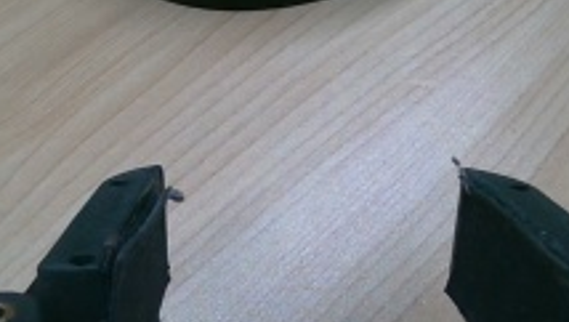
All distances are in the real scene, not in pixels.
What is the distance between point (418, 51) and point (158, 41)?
89 mm

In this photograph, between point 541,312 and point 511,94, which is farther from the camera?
point 511,94

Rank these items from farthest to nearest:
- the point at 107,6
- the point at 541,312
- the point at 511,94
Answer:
the point at 107,6 > the point at 511,94 > the point at 541,312

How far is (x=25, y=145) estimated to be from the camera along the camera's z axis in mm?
180

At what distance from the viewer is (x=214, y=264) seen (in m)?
0.148

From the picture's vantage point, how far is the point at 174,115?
0.181 metres

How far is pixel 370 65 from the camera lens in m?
0.184

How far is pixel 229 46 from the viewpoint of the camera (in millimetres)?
197

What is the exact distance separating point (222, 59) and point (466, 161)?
0.279ft

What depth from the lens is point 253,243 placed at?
15.1 centimetres

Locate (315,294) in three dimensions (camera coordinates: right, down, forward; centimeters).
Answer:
(0.7, 3.3, 14.1)

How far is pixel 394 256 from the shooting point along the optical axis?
144mm

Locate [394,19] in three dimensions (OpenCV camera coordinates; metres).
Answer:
(0.036, -0.047, 0.195)

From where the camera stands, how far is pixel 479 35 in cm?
18.6

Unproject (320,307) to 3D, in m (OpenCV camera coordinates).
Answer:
(0.009, 0.035, 0.139)

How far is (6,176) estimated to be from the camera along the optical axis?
174mm

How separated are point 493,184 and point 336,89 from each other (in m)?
0.092

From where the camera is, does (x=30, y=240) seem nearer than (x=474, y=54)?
Yes

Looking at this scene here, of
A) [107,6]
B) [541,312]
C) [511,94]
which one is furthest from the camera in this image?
[107,6]

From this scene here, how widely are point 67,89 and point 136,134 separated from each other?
0.036 meters

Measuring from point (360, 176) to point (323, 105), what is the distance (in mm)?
29

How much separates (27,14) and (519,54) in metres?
0.178
